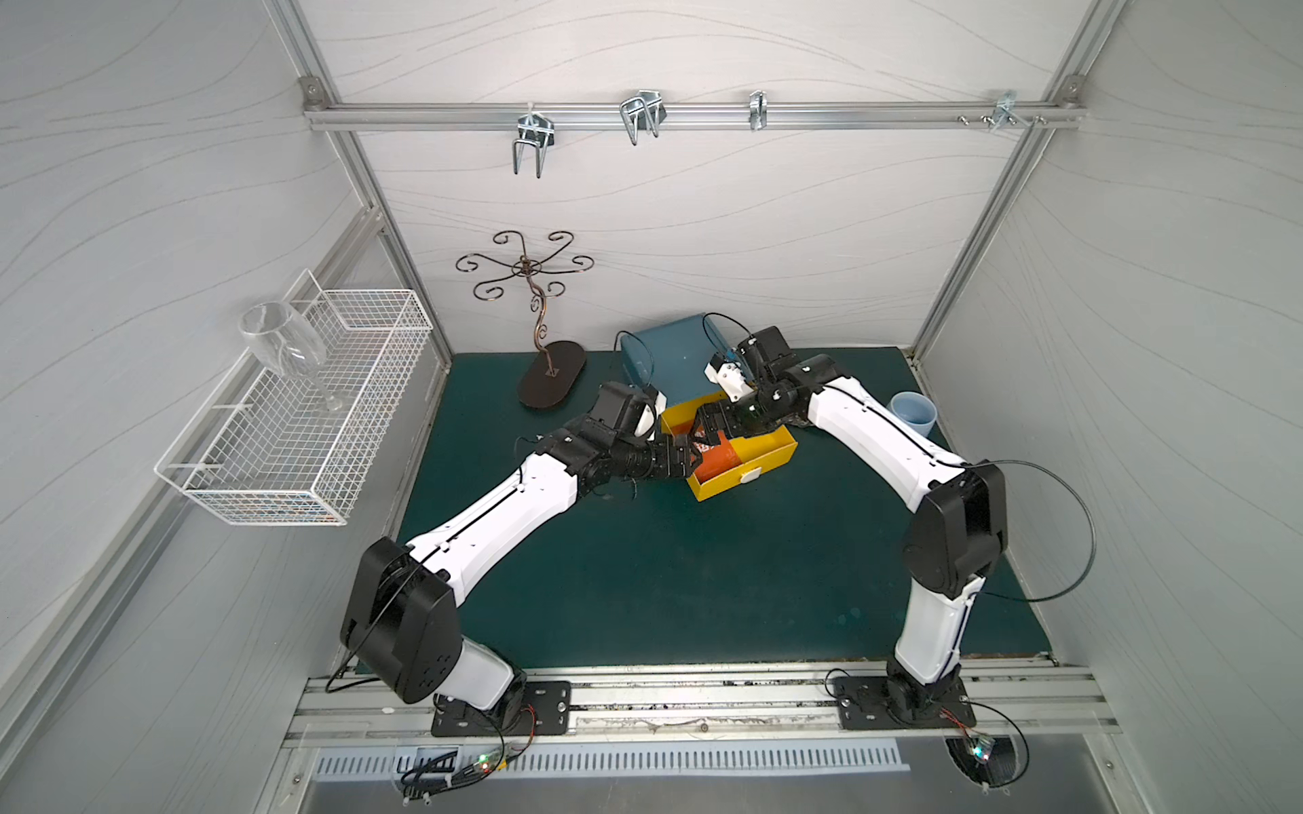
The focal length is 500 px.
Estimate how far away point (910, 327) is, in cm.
121.9
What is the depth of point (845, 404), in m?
0.594
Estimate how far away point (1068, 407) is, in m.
0.821
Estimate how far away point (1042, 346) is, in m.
0.878
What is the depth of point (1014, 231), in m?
0.950
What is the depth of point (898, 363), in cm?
124.1
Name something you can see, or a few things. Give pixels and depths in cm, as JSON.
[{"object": "brown metal jewelry stand", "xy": [554, 367], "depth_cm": 117.0}]
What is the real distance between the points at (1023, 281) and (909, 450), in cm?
61.2
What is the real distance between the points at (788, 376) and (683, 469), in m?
0.201
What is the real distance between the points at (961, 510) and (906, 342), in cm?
88.5
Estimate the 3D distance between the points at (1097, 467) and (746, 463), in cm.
54.0
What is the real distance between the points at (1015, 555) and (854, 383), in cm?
64.7
